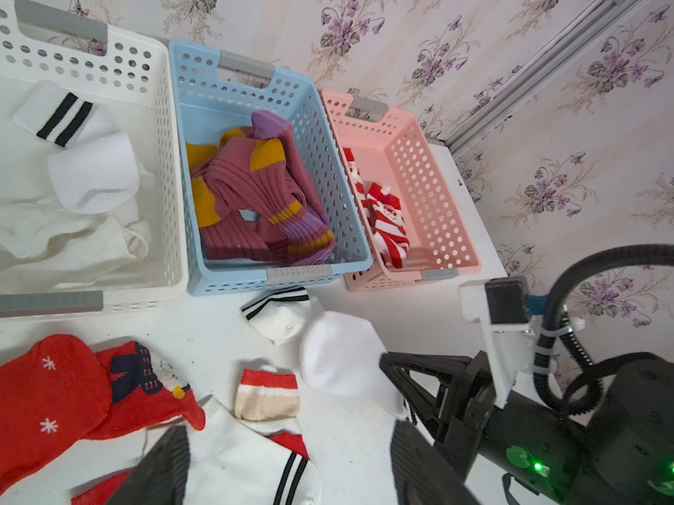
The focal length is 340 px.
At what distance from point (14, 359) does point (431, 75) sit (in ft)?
2.50

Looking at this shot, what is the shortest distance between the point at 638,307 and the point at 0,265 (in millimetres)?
916

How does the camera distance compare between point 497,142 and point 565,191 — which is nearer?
point 565,191

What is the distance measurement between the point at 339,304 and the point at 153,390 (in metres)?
0.26

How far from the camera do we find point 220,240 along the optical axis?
0.38 metres

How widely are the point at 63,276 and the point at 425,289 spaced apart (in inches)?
19.56

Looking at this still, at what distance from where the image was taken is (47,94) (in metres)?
0.34

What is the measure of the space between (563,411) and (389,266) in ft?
0.93

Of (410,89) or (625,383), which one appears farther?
(410,89)

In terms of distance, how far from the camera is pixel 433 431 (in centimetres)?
30.9

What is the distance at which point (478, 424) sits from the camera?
0.27 m

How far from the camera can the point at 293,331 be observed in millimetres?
380

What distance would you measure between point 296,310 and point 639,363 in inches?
10.87

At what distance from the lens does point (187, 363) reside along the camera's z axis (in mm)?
326

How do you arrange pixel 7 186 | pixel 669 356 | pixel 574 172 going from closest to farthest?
pixel 7 186
pixel 669 356
pixel 574 172

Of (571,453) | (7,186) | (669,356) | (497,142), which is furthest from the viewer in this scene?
(497,142)

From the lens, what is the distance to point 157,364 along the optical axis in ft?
0.95

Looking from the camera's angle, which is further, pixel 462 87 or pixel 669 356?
pixel 462 87

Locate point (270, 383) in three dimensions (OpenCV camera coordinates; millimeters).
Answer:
(-72, 130, 353)

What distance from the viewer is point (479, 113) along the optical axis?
83.7cm

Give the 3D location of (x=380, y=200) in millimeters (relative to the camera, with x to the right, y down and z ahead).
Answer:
(70, -84, 597)

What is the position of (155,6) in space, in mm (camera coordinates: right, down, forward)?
(-234, -297, 403)

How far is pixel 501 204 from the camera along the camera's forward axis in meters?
0.83
